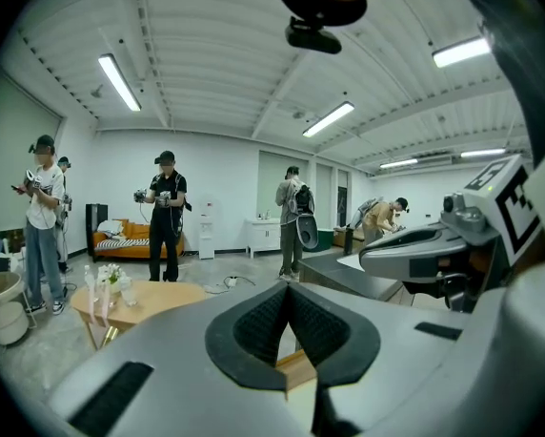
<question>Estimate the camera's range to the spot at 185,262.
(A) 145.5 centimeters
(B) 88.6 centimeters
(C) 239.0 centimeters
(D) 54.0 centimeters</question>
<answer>(C) 239.0 centimeters</answer>
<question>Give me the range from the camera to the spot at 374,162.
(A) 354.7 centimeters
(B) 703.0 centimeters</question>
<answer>(A) 354.7 centimeters</answer>
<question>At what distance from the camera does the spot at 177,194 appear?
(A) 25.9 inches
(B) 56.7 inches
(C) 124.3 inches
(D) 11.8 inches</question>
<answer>(B) 56.7 inches</answer>
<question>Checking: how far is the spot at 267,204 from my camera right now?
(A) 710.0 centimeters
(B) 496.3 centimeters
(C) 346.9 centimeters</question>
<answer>(C) 346.9 centimeters</answer>
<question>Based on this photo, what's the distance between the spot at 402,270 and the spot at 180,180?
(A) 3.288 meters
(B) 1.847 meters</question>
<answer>(B) 1.847 meters</answer>
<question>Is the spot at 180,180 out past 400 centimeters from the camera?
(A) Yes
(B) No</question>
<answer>(B) No</answer>
